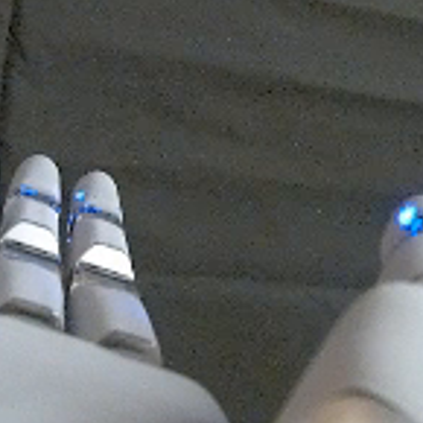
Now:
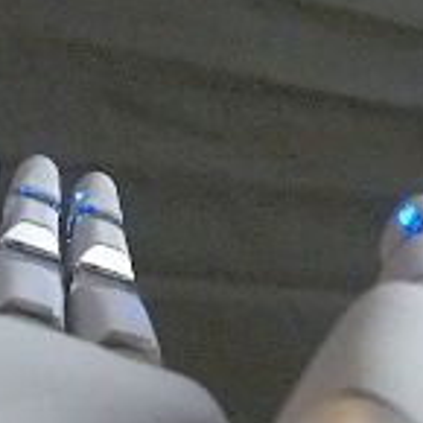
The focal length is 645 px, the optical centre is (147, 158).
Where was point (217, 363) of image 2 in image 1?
[240, 362]
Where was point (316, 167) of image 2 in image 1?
[347, 167]
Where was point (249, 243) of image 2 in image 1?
[282, 242]
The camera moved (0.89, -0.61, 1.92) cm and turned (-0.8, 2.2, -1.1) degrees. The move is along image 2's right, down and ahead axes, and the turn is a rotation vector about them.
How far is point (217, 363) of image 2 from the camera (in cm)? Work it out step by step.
In image 1: (240, 362)
Lens distortion: small, but non-square pixels can throw off triangulation
Depth ~ 69.3 cm
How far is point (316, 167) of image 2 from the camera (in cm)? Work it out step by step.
In image 1: (347, 167)
Lens distortion: small
Without the rotation = (347, 167) rotated by (0.8, -2.2, 1.1) degrees = (320, 162)
Disparity in y = 162 - 167 = -5 px, too small to triangulate
Depth ~ 71.4 cm
